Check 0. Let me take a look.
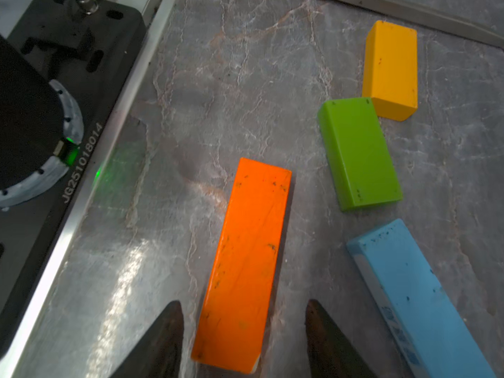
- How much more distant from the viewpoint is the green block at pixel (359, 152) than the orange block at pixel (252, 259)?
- 0.020 m
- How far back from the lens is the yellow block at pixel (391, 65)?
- 0.153 m
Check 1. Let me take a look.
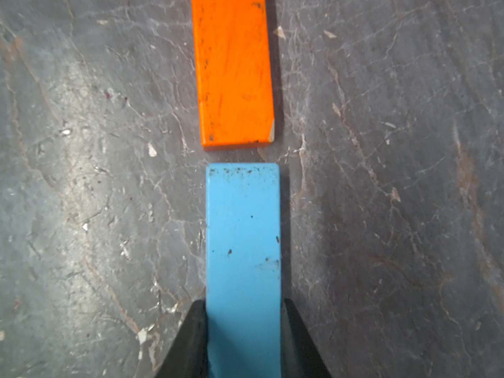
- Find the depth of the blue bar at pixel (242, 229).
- 0.089 m
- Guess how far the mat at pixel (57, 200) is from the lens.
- 0.093 m
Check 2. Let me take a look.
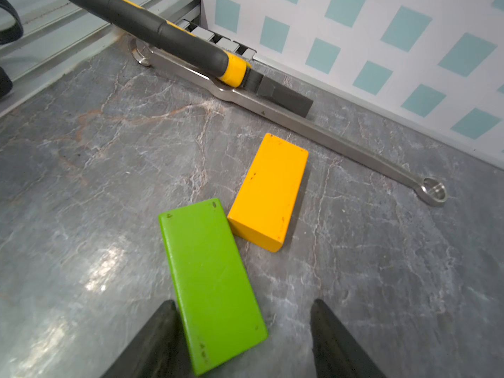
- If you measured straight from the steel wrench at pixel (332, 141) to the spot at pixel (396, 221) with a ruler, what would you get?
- 0.062 m
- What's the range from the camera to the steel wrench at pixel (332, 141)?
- 0.165 m
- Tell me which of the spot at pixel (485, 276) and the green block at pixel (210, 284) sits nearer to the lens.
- The green block at pixel (210, 284)
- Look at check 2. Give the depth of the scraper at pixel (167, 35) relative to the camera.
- 0.146 m
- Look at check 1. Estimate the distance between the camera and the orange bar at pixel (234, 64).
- 0.091 m
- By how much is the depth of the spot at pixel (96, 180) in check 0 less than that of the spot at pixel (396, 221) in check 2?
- 0.025 m
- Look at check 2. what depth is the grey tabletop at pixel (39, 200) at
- 0.112 m
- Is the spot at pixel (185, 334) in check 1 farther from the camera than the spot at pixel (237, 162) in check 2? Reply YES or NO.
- NO
